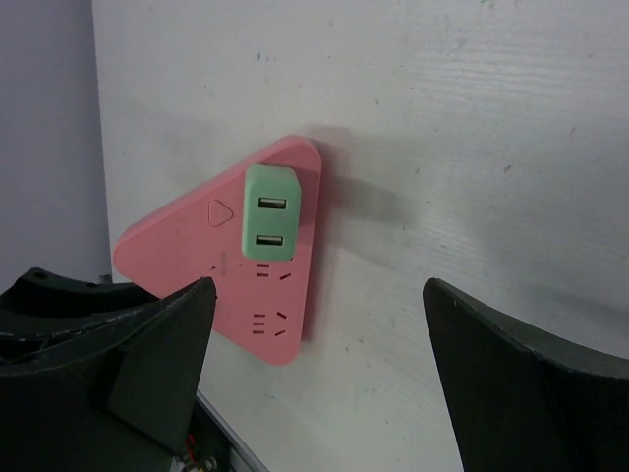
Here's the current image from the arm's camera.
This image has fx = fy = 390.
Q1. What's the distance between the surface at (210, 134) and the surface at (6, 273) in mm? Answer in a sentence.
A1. It comes to 433 millimetres.

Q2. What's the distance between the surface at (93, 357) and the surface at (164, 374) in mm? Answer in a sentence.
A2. It comes to 31 millimetres.

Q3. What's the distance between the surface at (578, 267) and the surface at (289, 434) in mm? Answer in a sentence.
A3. It comes to 261 millimetres.

